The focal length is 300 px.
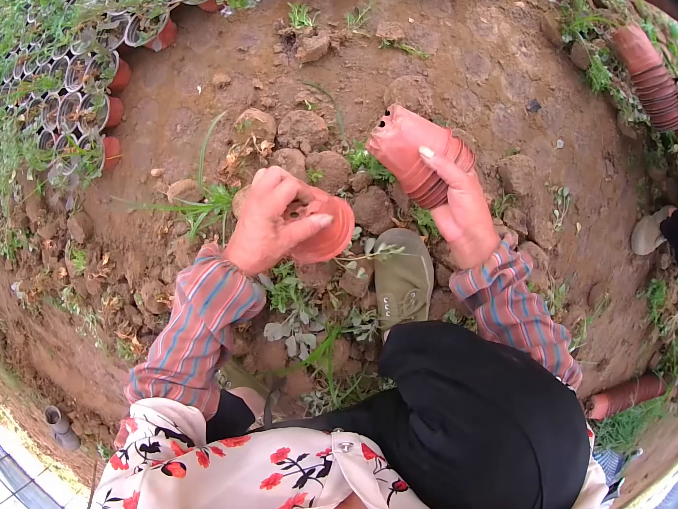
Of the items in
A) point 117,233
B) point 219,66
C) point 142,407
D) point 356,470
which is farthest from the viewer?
point 117,233

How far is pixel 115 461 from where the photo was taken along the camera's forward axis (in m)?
0.154

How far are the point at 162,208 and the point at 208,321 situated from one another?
35.5cm

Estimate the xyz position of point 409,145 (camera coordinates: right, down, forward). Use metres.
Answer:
(0.079, -0.118, 0.300)

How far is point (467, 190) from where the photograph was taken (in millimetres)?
279

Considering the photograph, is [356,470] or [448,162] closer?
[356,470]

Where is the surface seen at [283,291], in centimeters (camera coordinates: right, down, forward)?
(-9.2, 6.2, 48.9)

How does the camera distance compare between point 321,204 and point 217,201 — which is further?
point 217,201

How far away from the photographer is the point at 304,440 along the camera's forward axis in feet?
0.744

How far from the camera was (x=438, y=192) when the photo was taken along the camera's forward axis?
0.315m

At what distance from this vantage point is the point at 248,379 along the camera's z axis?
52.4 centimetres

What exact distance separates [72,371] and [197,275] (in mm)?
1125

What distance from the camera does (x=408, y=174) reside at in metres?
0.327

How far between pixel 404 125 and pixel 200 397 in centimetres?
38.6

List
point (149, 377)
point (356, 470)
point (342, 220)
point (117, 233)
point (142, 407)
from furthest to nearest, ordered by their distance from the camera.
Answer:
point (117, 233) > point (342, 220) > point (149, 377) > point (142, 407) > point (356, 470)

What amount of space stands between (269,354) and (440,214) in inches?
16.94

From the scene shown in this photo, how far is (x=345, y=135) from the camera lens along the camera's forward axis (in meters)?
0.457

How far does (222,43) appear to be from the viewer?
40.4 cm

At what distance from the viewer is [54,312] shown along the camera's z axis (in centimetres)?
64.7

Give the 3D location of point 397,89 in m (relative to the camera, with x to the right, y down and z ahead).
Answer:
(0.094, -0.242, 0.386)

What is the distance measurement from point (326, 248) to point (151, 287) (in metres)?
0.387

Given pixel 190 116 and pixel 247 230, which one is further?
pixel 190 116

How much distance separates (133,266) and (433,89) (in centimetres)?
66.7
